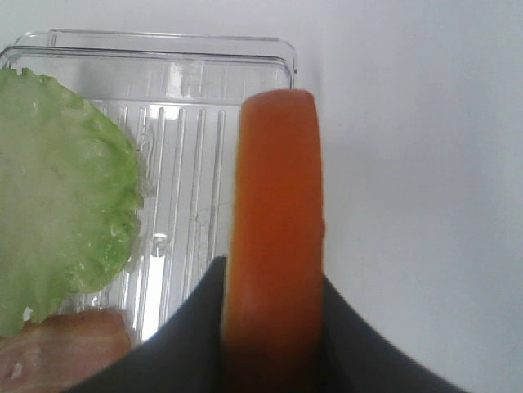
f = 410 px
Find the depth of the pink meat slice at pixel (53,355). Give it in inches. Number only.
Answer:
7.9
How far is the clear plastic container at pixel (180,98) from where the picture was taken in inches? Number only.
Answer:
8.8
